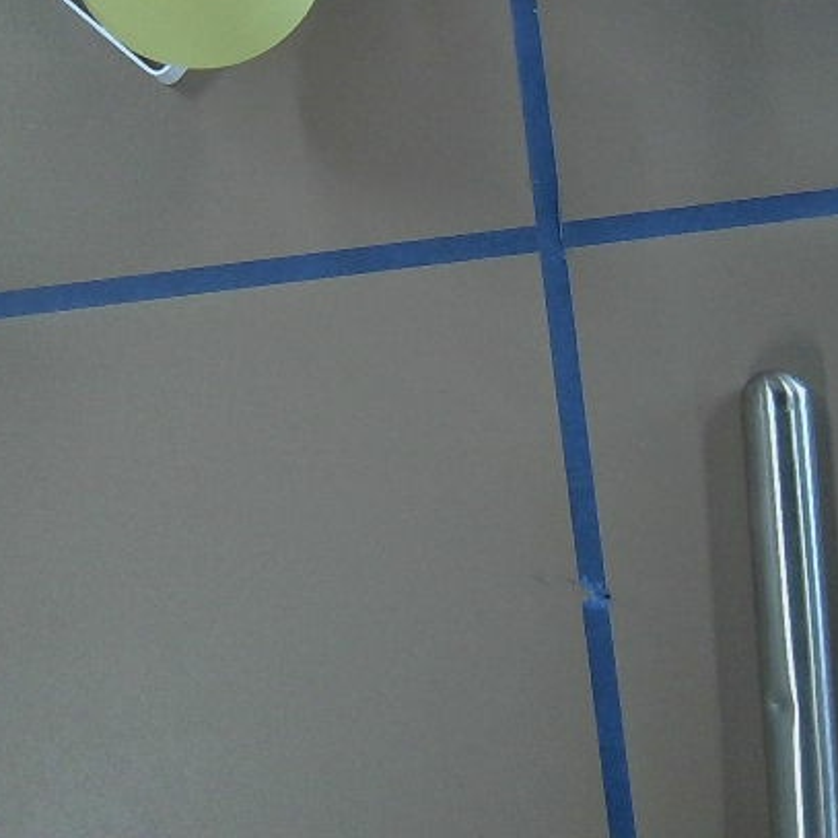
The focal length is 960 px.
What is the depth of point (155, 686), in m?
0.365
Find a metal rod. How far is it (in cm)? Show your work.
Position in the image: (789, 575)
Edge pixels: (757, 608), (825, 603)
Size in the image = √((825 − 757)² + (608 − 603)²) = 68 px
Actual size ≈ 2.4 cm
Distance from the camera = focal length × actual size ÷ size in the image = 960 × 2.4 ÷ 68 = 33.9 cm
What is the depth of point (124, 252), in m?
0.361
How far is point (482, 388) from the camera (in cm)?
35.9
